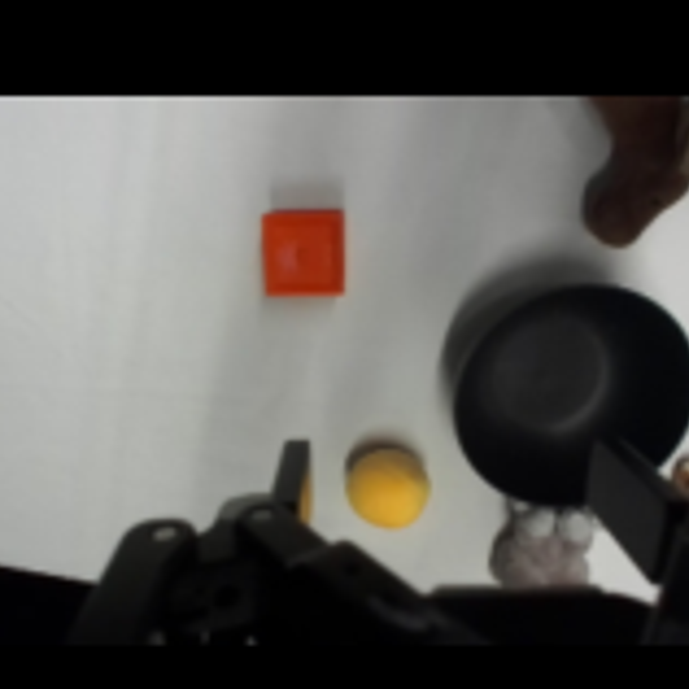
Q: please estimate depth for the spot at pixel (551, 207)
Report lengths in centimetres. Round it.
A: ~40 cm.
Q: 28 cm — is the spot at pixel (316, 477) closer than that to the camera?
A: Nope.
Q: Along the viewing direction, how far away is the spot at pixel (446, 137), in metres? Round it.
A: ~0.39 m.
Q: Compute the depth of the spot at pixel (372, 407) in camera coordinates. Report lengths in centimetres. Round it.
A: ~45 cm.
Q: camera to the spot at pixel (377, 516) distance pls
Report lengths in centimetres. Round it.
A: ~42 cm.
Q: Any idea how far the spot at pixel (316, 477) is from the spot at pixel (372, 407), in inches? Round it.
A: ~3 in.
